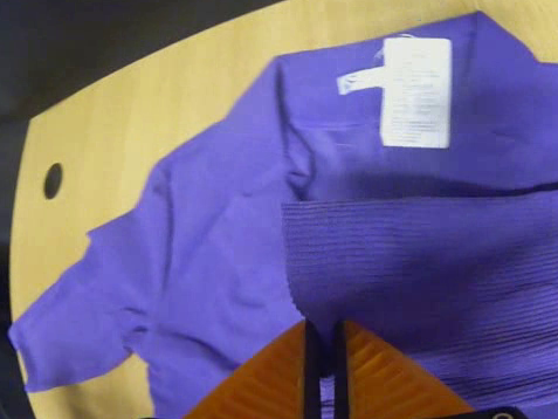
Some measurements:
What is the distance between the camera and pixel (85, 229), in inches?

15.7 inches

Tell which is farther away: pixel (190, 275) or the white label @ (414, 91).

pixel (190, 275)

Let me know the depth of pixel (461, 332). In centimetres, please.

16.6 centimetres

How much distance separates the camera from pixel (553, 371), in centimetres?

14.7 centimetres

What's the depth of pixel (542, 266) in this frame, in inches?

6.5 inches

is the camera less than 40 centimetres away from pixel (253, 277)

yes

